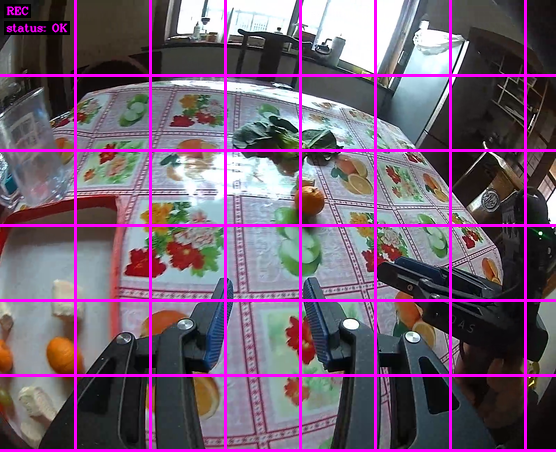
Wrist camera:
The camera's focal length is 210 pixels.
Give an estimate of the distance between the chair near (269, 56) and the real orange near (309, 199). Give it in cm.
129.0

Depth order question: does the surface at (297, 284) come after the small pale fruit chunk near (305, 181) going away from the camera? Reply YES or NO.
NO.

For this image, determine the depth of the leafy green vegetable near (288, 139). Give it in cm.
28.7

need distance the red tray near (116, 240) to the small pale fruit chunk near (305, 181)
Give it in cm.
21.8

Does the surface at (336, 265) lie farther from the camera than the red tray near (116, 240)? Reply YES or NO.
YES.

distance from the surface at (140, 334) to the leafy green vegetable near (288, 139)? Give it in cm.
29.2

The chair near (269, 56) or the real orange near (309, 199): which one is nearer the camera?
real orange

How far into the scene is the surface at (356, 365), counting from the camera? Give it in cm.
5.3

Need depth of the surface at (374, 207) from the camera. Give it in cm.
29.4

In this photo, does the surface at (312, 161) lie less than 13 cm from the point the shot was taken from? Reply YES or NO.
NO.

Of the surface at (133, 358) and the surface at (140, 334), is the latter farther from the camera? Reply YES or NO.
YES.

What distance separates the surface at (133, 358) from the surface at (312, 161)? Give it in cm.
32.6

